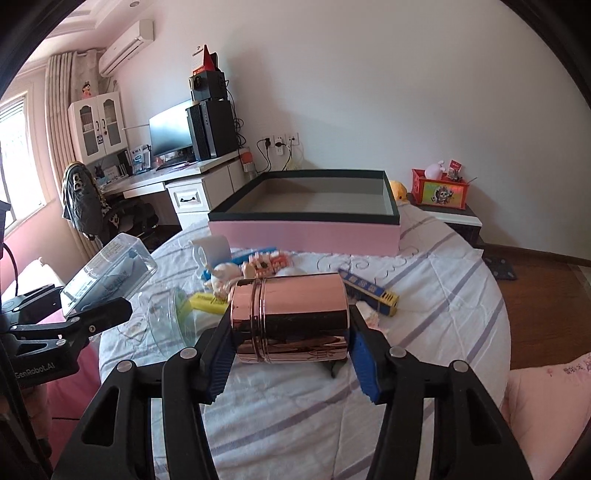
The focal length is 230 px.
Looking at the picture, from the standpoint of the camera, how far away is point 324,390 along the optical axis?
14.9cm

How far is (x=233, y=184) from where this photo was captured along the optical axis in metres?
1.322

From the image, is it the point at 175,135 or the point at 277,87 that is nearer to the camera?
the point at 277,87

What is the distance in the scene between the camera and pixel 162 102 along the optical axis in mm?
1375

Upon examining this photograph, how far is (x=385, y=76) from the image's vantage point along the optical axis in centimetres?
92.6

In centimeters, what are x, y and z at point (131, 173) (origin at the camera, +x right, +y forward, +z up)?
(-166.8, 184.3, 82.8)

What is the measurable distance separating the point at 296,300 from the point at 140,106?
238.4 cm

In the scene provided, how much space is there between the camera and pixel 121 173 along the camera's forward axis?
1.808 metres

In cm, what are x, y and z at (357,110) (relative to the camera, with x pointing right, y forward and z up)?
(38.6, 109.9, 83.2)

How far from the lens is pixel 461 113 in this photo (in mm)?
865

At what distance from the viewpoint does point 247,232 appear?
0.322 metres

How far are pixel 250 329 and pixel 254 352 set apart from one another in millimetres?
12

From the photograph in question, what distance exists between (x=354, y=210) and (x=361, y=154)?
41.26 inches

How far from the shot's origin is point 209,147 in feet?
3.836

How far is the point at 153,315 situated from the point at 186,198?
1.142 m

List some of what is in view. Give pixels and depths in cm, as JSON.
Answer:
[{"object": "tin", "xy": [290, 319], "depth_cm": 9.1}, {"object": "open pink box", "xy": [307, 225], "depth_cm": 28.8}]

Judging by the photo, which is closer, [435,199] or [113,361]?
[113,361]

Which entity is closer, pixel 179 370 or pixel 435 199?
pixel 179 370
